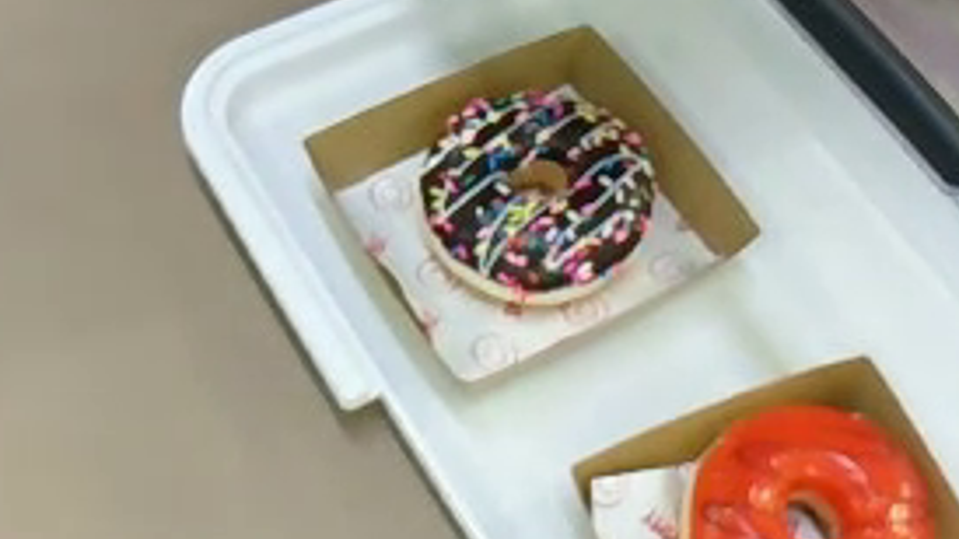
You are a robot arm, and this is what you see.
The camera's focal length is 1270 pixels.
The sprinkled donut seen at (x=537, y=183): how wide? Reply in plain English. The sprinkled donut seen at (x=537, y=183) has a width of 9.1 cm.
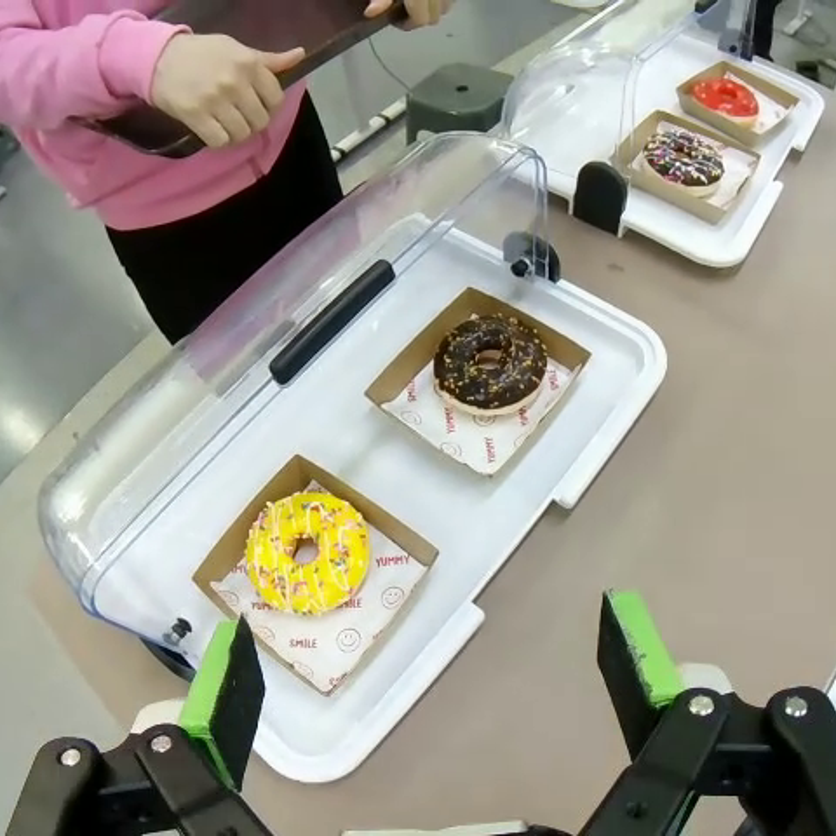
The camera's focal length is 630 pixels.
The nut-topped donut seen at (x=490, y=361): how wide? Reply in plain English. The nut-topped donut seen at (x=490, y=361) has a width of 9.2 cm.
